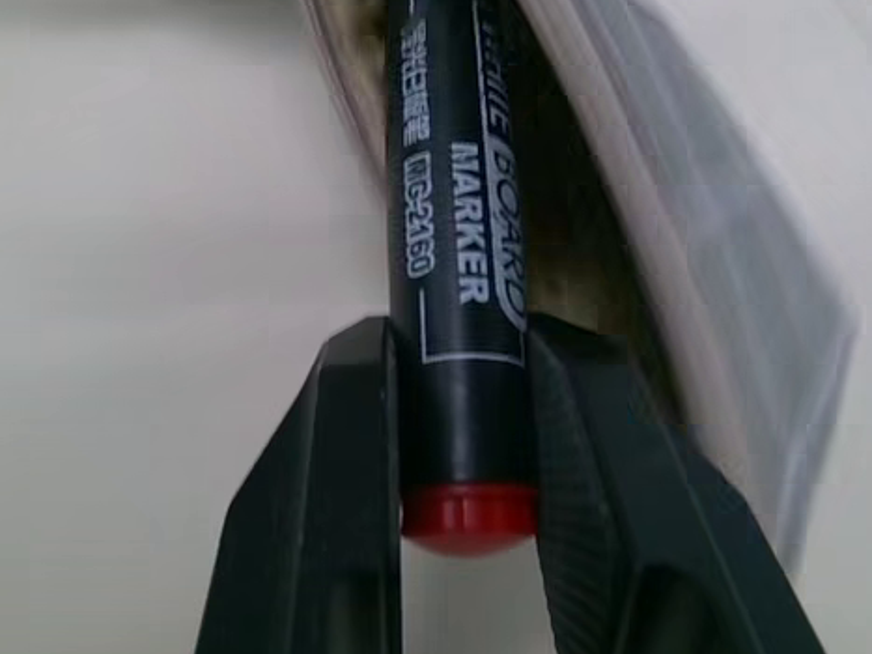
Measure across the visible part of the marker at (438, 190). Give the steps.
Actual size ≈ 1.7 cm
Endpoints: (390, 193), (517, 186)
Size in the image = √((517 - 390)² + (193 - 186)²) = 127 px
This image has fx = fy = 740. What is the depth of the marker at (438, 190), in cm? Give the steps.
Distance = focal length · actual size / size in the image = 740 · 1.7 / 127 = 9.9 cm
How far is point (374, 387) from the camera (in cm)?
7.6
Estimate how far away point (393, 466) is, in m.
0.07
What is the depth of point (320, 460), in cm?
6.7
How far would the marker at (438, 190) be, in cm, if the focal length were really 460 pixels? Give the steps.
Distance = focal length · actual size / size in the image = 460 · 1.7 / 127 = 6.2 cm
